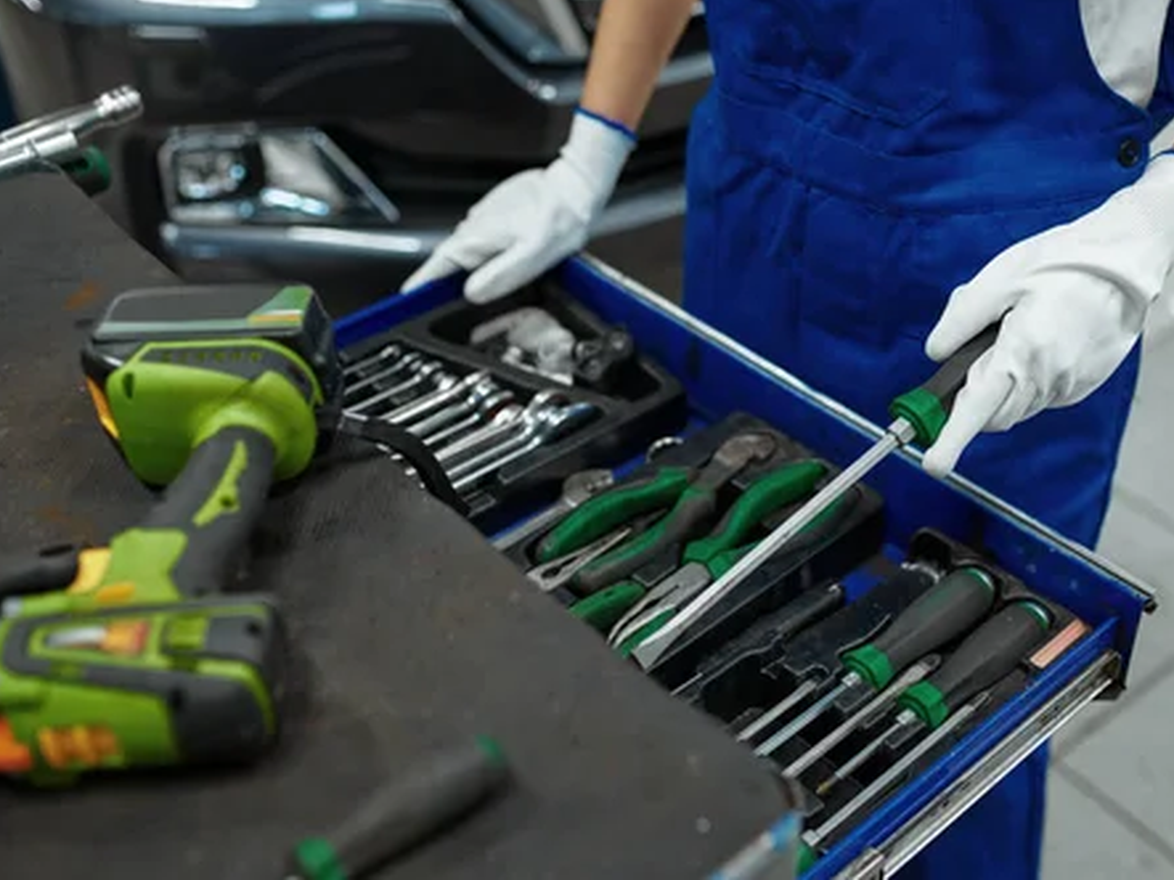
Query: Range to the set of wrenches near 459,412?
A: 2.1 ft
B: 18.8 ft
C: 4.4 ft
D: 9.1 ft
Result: C
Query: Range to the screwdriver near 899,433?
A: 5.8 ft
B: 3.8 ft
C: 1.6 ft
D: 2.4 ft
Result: B
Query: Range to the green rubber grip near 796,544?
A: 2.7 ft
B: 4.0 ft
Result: B
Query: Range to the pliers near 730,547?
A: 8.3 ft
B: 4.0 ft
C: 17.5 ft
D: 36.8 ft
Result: B
